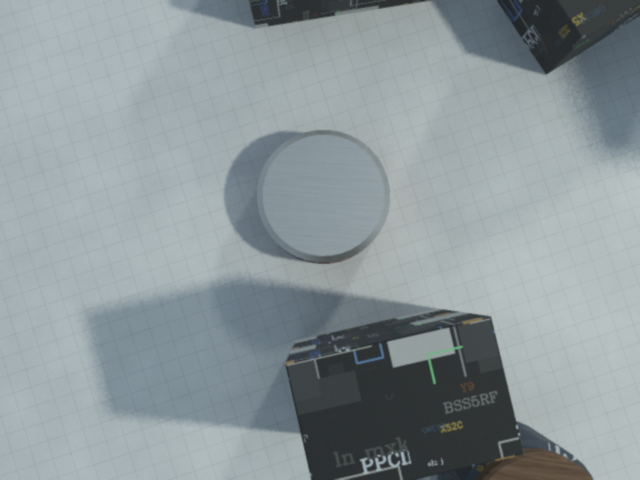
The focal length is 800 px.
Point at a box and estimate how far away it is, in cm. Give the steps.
Position in the image: (403, 398)
Edges: (298, 423), (504, 376)
Size in pixels = sqrt((504 - 298)**2 + (423 - 376)**2) = 211 px
True size ~ 9.7 cm
Depth = focal length * true size / size in pixels = 800 * 9.7 / 211 = 36.8 cm
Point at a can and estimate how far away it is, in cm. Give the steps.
Position in the image: (323, 196)
Edges: (323, 130), (323, 263)
Size in pixels = 263 - 130 = 133 px
True size ~ 8.4 cm
Depth = focal length * true size / size in pixels = 800 * 8.4 / 133 = 50.5 cm
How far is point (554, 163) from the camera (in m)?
0.54
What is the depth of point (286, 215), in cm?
50.7
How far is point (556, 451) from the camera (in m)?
0.45
